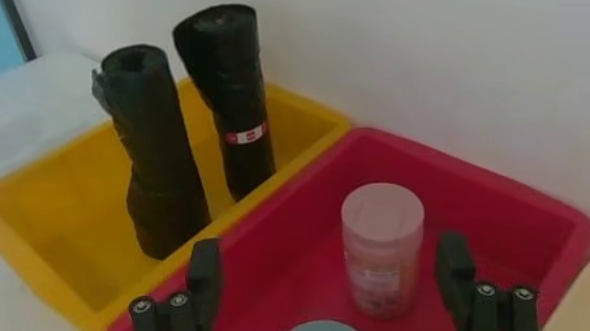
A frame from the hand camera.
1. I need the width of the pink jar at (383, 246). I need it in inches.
Roughly 2 inches.
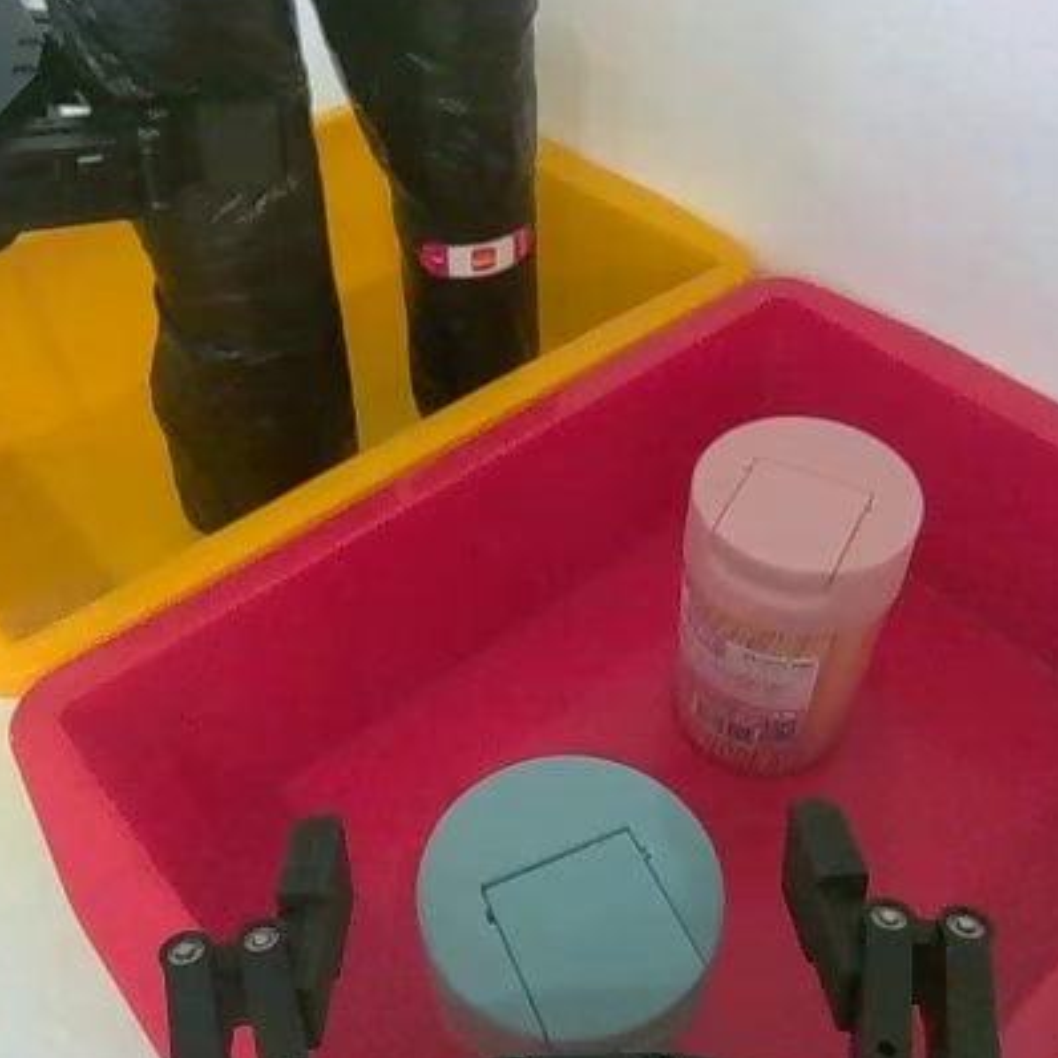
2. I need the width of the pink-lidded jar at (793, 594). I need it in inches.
Roughly 2 inches.
